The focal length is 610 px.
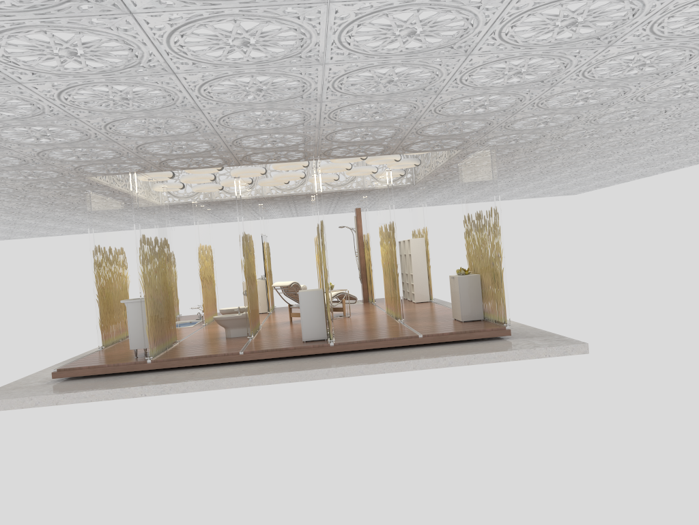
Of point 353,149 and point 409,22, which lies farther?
point 353,149

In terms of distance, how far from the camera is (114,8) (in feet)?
12.1

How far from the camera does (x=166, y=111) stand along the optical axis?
20.1ft

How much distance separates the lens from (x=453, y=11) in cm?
418

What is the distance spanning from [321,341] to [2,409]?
4063mm

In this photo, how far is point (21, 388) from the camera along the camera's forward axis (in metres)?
7.83

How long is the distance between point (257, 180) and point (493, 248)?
24.6ft

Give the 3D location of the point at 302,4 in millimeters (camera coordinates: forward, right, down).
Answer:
(3850, -302, -1639)

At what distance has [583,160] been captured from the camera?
12.9m

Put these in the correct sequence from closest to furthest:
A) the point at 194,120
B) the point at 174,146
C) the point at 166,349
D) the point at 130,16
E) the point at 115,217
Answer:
the point at 130,16 → the point at 194,120 → the point at 174,146 → the point at 166,349 → the point at 115,217

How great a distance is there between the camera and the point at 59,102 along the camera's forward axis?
18.1 ft

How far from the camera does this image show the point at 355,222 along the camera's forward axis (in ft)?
50.7

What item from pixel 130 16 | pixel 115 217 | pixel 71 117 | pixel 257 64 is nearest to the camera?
pixel 130 16

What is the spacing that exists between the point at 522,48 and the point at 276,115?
2.78 m

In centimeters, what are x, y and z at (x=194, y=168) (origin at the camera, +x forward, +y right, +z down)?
(968, -248, -150)

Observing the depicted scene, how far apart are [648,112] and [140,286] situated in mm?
7318

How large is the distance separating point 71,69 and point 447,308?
28.5ft

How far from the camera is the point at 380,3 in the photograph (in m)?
3.94

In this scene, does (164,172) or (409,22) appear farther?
(164,172)

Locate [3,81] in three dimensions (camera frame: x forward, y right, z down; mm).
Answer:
(4828, -2763, -1440)

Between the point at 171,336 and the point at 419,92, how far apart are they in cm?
558

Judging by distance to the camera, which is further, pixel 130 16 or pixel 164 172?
pixel 164 172

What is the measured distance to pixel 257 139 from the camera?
7.90 metres
